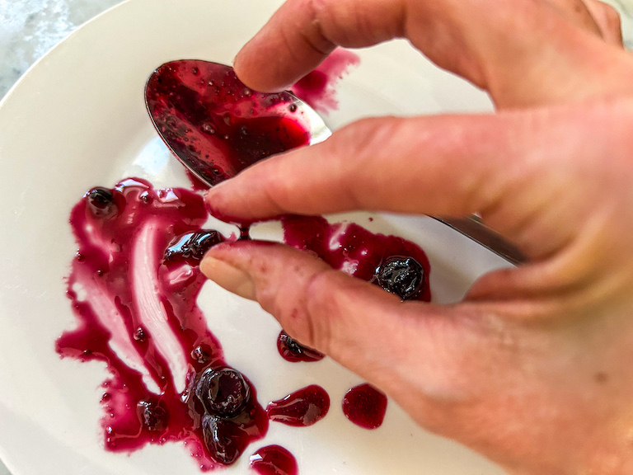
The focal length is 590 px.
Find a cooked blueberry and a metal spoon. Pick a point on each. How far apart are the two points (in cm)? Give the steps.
Cooked blueberry: pixel (192, 246), depth ≈ 16.6 cm
Metal spoon: pixel (247, 129), depth ≈ 18.1 cm
Gap in the image plane ≈ 3.9 cm
Depth gap = 18.1 - 16.6 = 1.5 cm
Total distance = √(gap in the image plane² + depth gap²) = √(3.9² + 1.5²) = 4.2 cm
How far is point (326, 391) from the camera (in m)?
0.155
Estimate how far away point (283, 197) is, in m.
0.125
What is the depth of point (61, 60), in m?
0.167
